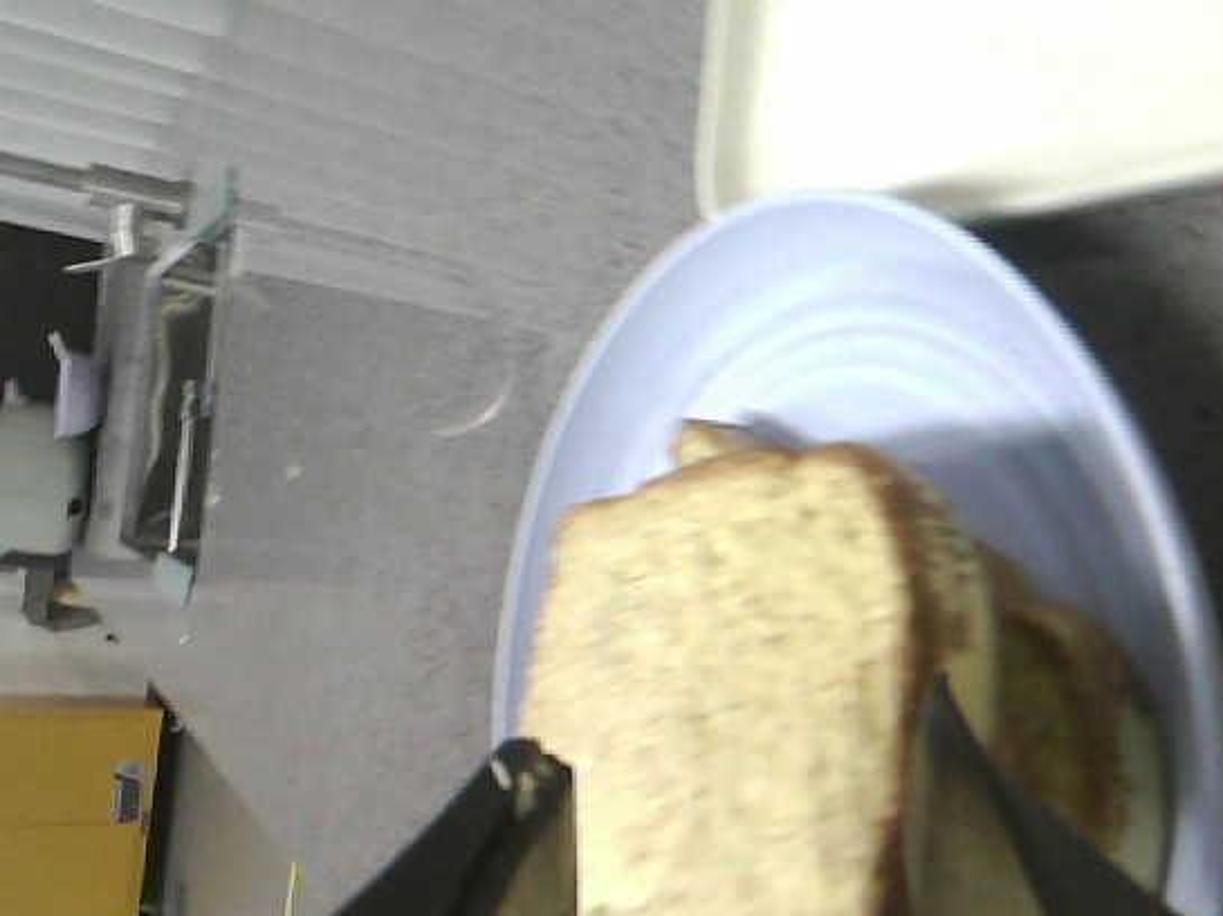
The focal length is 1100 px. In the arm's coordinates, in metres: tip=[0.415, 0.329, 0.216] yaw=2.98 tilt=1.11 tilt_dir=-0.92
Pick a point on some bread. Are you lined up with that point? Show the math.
Bread: pixel (734, 649)
Going straight down, the gripper lands at: (1168, 820)
Error right in the image ~ -0.045 m
Error up in the image ~ 0.028 m
Image right, in the arm's axes = (cos(yaw), sin(yaw)) = (cos(2.98), sin(2.98)) = (-0.987, 0.161)
Image up, in the arm's axes = (-sin(yaw), cos(yaw)) = (-0.161, -0.987)
Move = error right * image right + error up * image up = -0.045 * (-0.987, 0.161) + 0.028 * (-0.161, -0.987) = (0.040, -0.035) m
Goal = tip + move = (0.415, 0.329) + (0.040, -0.035) = (0.455, 0.294) m
Length of the move = sqrt(0.040**2 + (-0.035)**2) = 0.053 m
Lined up (within 0.02 m)? 0.053 >= 0.02, so no
